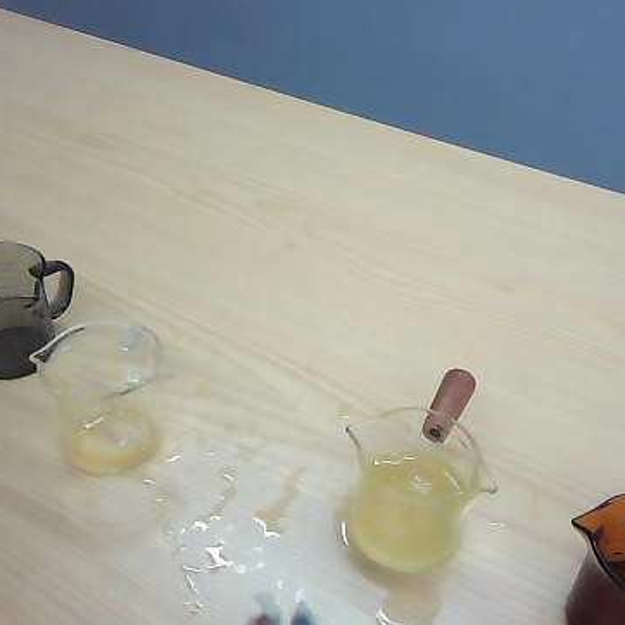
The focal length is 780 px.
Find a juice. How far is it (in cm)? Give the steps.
Pixel: (408, 503)
Endpoints: (393, 569), (419, 453)
Span in pixels = sqrt((419 - 393)^2 + (569 - 453)^2) = 119 px
Physical span ≈ 6.1 cm
Depth = focal length * physical span / span in pixels = 780 * 6.1 / 119 = 40.0 cm
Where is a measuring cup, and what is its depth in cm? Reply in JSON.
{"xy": [97, 365], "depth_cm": 48.4}
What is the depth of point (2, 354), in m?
0.46
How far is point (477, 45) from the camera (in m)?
1.76
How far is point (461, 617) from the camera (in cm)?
37.2
